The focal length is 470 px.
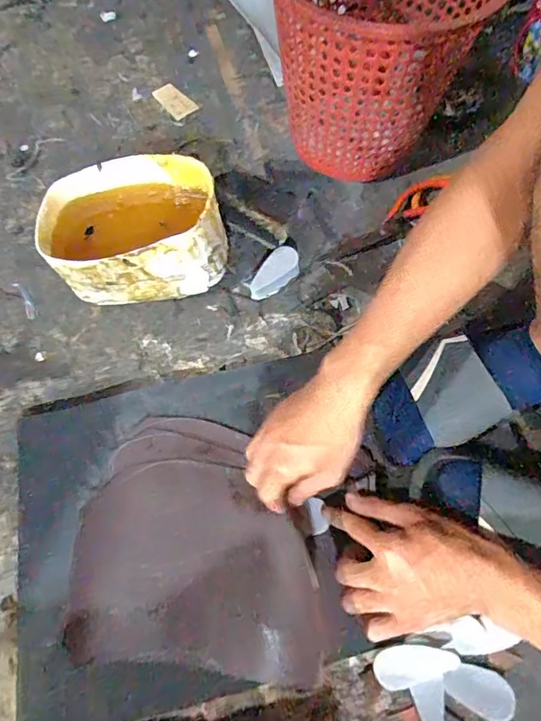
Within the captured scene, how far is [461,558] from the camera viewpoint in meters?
0.39

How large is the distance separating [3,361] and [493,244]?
0.55m

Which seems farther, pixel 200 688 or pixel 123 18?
pixel 123 18

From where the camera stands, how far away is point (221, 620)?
1.526 feet

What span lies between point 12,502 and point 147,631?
0.20 m

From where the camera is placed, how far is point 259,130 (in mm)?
676

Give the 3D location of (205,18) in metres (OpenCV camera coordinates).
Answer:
(-0.119, -0.628, 0.793)

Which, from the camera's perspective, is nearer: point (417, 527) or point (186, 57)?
point (417, 527)

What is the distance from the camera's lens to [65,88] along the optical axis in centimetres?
74.2

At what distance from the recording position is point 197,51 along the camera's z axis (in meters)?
0.76

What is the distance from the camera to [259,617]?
466 mm

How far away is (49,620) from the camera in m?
0.47

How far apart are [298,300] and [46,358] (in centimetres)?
31.3

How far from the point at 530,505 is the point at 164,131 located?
2.250 ft

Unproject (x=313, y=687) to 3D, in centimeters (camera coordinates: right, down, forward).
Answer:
(3.8, 28.1, 45.0)

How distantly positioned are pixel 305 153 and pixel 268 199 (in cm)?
9.1

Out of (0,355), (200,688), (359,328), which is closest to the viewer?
(359,328)

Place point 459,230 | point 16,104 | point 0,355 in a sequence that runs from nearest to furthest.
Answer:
point 459,230
point 0,355
point 16,104

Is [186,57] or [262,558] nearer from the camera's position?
[262,558]

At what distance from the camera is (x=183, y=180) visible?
53.4 centimetres

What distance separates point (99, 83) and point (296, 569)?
0.78 meters

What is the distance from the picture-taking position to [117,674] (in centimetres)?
45.3

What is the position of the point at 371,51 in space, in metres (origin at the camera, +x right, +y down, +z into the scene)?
(0.098, -0.297, 0.418)
